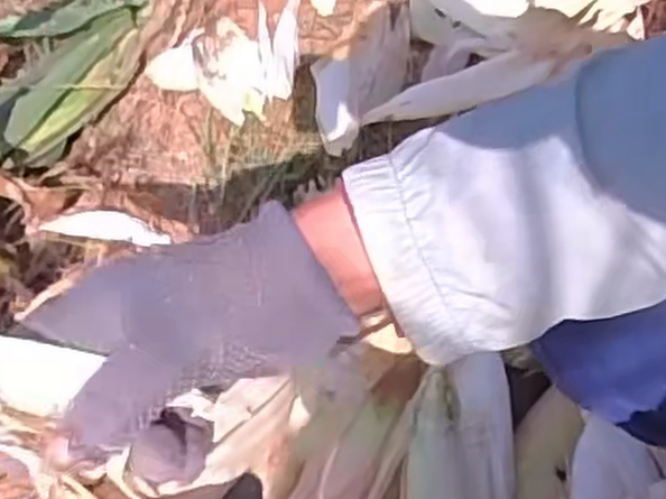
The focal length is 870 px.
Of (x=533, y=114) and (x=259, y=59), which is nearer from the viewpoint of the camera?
(x=533, y=114)

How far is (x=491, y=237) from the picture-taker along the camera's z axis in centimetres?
31.7

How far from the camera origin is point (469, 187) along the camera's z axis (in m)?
0.314

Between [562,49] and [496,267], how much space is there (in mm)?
622

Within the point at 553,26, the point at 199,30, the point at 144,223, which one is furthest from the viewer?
the point at 199,30

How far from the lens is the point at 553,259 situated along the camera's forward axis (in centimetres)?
32.0

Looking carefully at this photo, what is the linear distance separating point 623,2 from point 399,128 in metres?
0.313

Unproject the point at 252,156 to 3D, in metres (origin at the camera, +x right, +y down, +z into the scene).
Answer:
(-0.087, -0.105, 0.993)

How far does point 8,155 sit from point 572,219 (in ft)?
3.042

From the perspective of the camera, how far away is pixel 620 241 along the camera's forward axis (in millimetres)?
315

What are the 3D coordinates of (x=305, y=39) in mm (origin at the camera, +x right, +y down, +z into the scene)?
(-33, -266, 1106)

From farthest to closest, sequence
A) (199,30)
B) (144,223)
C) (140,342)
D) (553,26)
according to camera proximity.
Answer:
(199,30) > (144,223) > (553,26) > (140,342)

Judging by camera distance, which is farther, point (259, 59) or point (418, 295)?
point (259, 59)

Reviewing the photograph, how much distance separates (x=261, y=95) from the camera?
3.322 feet

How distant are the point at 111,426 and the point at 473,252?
0.455 ft

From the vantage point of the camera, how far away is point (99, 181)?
1070 millimetres

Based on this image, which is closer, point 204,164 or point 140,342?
point 140,342

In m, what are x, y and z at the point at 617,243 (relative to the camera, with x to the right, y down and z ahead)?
(0.107, -0.002, 0.316)

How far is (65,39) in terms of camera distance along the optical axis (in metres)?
1.216

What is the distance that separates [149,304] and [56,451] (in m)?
0.058

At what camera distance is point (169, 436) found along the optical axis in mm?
353

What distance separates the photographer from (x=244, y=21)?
1.183 metres

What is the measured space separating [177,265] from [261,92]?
0.715 metres
